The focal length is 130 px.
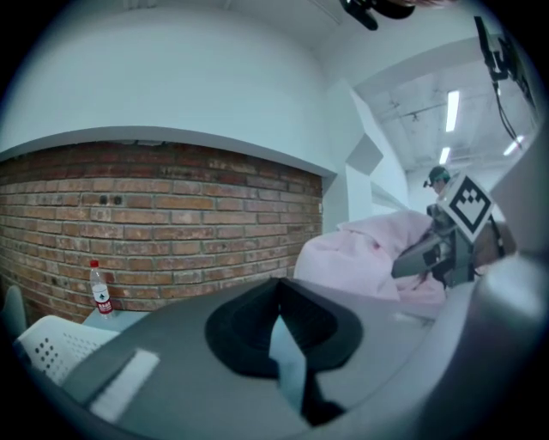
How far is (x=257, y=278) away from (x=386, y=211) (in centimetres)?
229.3

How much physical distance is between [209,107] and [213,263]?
598 millimetres

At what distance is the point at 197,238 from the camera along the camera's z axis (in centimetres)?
46.1

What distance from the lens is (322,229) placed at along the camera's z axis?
0.85 m

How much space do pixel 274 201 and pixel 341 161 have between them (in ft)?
1.63

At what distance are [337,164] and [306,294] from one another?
852 mm

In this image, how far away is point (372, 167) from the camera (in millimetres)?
831

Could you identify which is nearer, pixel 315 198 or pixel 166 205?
pixel 166 205

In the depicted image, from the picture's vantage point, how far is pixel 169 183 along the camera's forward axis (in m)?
0.41

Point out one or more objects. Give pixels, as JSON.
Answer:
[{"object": "pink garment", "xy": [364, 257]}]

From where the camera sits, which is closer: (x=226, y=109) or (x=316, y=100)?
(x=226, y=109)

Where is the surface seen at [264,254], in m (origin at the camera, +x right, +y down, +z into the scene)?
(-0.055, 0.188, 0.613)

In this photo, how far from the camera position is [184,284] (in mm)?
415

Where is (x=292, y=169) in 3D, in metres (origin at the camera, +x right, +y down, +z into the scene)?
(0.094, -0.269, 0.723)

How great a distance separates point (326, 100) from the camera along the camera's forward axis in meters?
0.74

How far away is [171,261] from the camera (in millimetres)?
401

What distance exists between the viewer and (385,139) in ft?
5.88

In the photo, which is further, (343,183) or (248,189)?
(343,183)
